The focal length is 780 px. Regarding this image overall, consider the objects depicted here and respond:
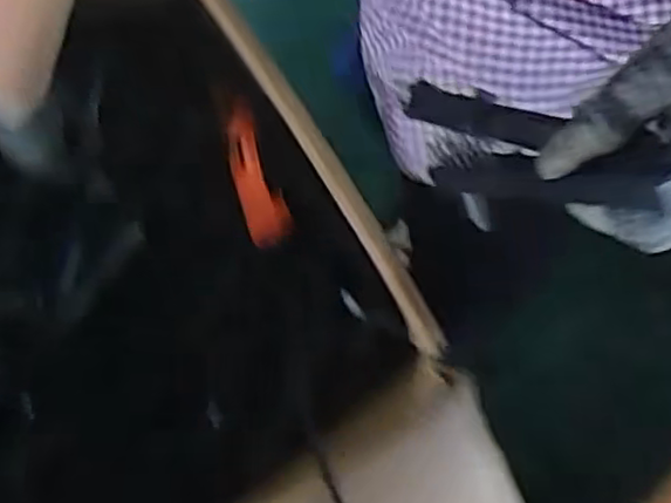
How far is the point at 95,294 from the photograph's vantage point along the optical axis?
31.05 inches

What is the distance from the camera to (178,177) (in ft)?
2.708

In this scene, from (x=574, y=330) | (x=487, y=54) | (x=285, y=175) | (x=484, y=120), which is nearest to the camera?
(x=484, y=120)

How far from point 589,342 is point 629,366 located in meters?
0.061

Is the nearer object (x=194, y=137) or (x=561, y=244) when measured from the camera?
(x=194, y=137)

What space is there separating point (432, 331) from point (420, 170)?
0.390ft

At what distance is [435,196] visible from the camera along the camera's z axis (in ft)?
3.843

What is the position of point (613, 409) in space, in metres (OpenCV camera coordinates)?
(0.382, 0.216, 1.088)

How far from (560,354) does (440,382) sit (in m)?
0.599

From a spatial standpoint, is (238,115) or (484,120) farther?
(238,115)

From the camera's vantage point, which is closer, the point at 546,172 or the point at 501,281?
the point at 546,172

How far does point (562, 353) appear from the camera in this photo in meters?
1.123

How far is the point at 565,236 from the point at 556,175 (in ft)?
2.894

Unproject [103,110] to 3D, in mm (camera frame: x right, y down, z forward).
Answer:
(-235, -143, 784)

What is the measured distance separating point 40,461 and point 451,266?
633 mm

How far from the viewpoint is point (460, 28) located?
1.686 ft

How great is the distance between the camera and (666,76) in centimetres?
29.3

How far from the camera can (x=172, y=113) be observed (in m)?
0.827

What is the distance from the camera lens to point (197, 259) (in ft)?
2.682

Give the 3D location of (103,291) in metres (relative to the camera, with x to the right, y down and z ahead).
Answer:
(-0.234, 0.039, 0.792)

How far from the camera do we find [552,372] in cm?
112.0

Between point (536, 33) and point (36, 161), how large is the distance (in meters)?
0.401

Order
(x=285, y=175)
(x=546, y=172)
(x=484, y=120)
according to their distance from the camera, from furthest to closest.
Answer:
1. (x=285, y=175)
2. (x=484, y=120)
3. (x=546, y=172)
